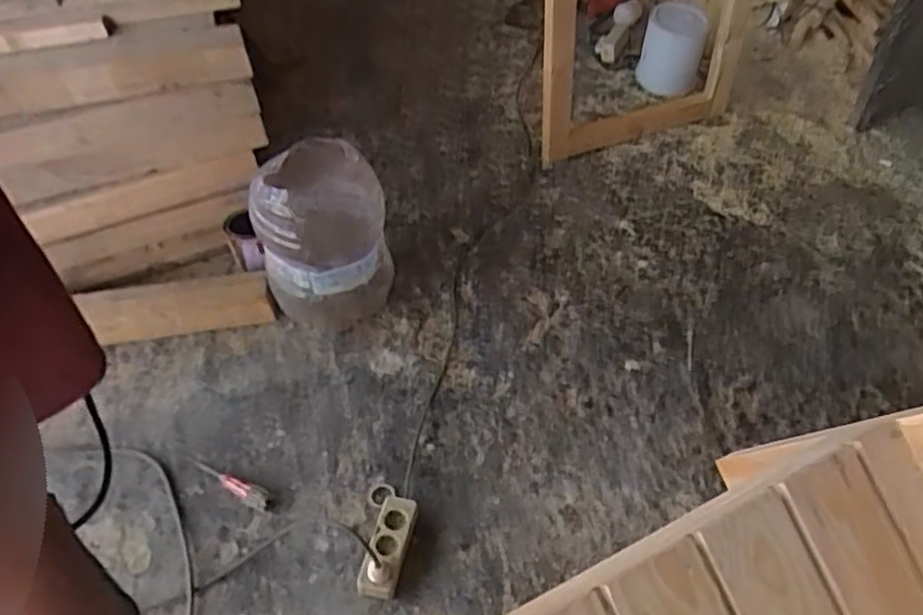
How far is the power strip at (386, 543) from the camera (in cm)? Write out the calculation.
Edges: (399, 496), (373, 598)
Physical span ≈ 17.2 cm
Span in the image = √((399 − 373)² + (598 − 496)²) = 105 px
Focal length ≈ 710 px
Depth = focal length × physical span / span in the image = 710 × 17.2 / 105 = 116.3 cm
